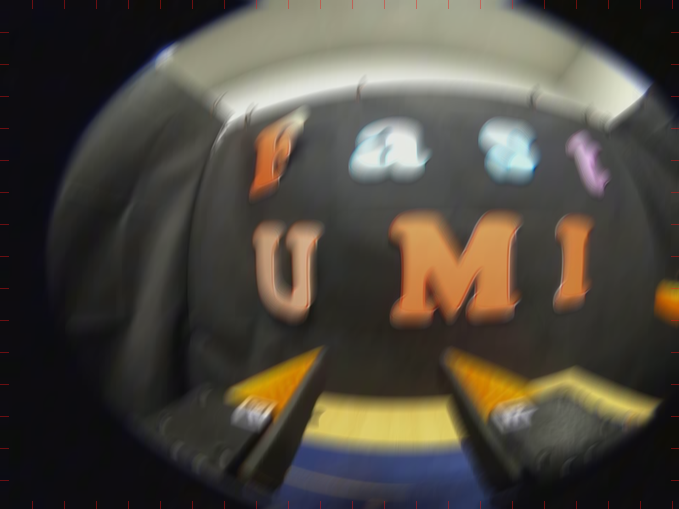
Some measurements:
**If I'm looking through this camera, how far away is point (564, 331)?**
roughly 446 millimeters

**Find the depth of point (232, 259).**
roughly 827 millimeters

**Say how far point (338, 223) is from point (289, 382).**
roughly 601 millimeters

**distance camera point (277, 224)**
roughly 774 millimeters

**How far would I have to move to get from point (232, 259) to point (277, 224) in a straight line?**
roughly 257 millimeters

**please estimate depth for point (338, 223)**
roughly 676 millimeters

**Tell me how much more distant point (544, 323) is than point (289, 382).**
roughly 369 millimeters

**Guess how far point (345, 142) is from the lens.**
roughly 716 millimeters

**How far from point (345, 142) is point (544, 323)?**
roughly 1005 millimeters

